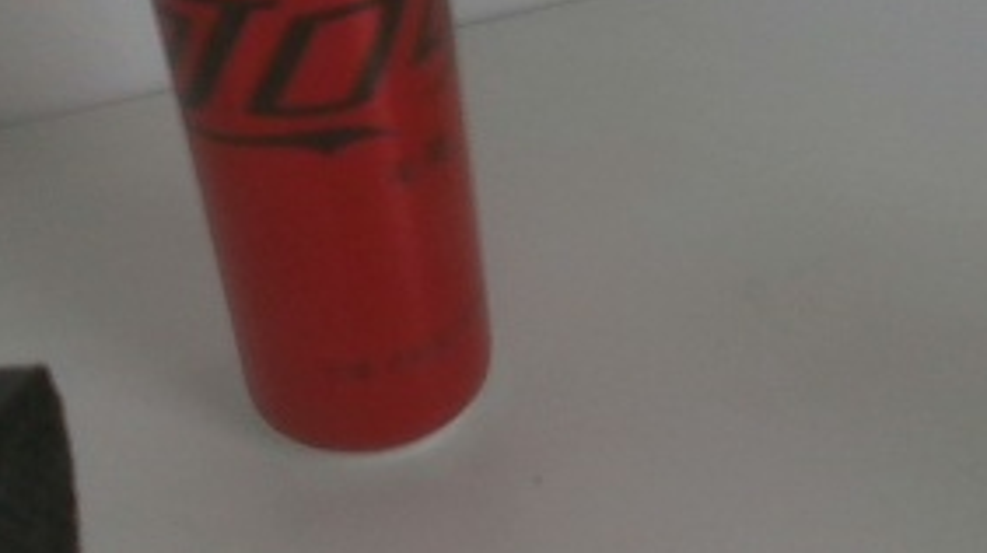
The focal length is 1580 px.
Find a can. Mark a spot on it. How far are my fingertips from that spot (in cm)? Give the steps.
Where the fingertips would meet: at (581, 439), depth: about 11.9 cm
Can: at (302, 89), depth: about 28.1 cm
Ahead = object depth - fingertip depth = 28.1 - 11.9 = 16.2 cm
Right of the fingertips: about -4.4 cm
Down from the fingertips: about -2.3 cm
Distance = sqrt(ahead^2 + right^2 + down^2) = sqrt(16.2^2 + (-4.4)^2 + (-2.3)^2) = 16.9 cm
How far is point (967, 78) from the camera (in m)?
0.459
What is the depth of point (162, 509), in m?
0.337
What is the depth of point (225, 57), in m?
0.279
